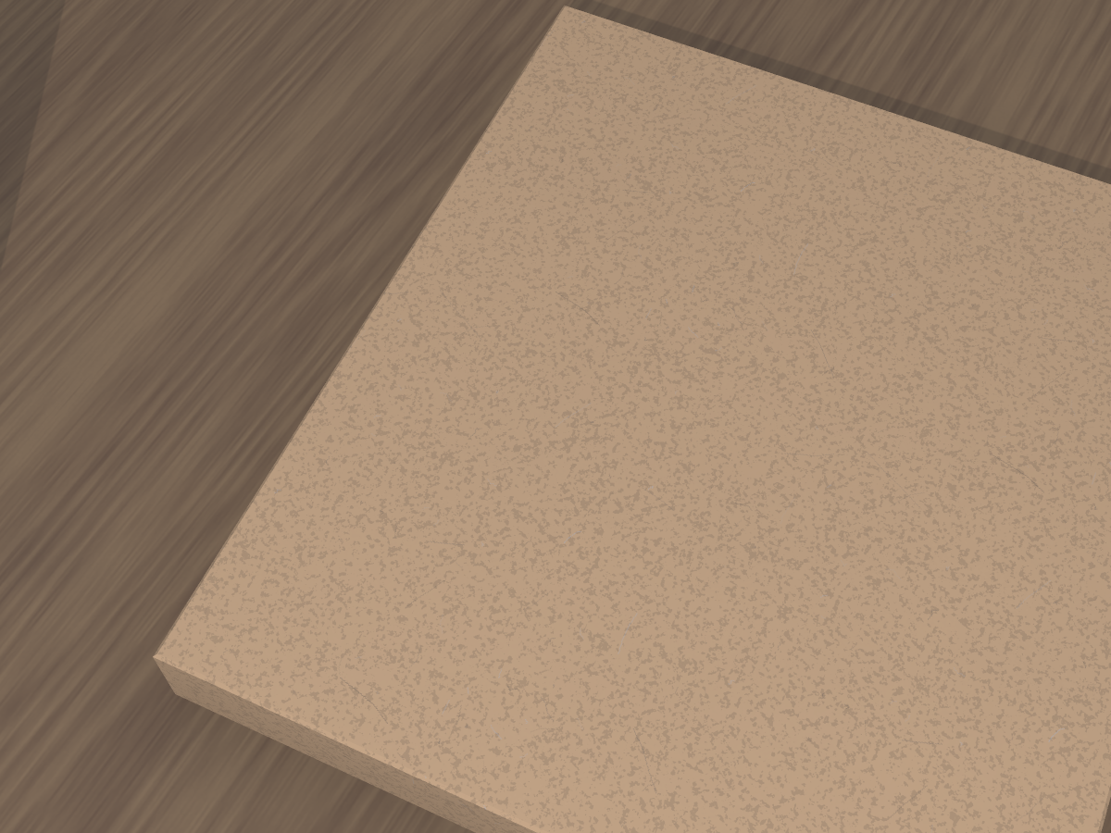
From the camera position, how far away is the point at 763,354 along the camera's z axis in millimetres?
350

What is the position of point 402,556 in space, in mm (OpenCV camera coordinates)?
(-33, 30, 324)

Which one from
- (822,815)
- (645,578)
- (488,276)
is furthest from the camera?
(488,276)

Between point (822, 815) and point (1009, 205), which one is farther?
point (1009, 205)

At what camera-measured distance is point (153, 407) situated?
0.37 metres

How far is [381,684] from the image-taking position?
30.9 cm

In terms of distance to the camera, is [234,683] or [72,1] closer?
[234,683]

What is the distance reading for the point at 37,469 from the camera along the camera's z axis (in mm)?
361

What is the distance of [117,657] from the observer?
336mm

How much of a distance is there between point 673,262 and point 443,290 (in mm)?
56

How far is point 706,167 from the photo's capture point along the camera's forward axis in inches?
14.93

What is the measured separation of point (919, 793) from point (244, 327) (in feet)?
0.65

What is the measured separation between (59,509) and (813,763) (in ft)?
0.60

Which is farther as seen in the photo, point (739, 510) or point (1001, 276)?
point (1001, 276)

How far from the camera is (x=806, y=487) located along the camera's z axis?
0.33 metres

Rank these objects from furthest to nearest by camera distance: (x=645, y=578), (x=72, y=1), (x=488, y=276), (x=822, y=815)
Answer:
(x=72, y=1) → (x=488, y=276) → (x=645, y=578) → (x=822, y=815)

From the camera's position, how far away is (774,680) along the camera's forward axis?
30.9 cm

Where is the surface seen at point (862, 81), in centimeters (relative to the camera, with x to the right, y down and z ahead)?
(8.7, -9.5, 42.6)

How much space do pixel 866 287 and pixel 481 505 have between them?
108 millimetres

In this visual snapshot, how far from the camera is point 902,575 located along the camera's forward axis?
12.66 inches

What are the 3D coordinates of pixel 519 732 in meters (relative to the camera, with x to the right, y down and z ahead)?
(-0.007, 0.064, 0.304)

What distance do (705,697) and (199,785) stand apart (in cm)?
11.0

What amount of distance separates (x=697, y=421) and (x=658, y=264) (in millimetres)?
45
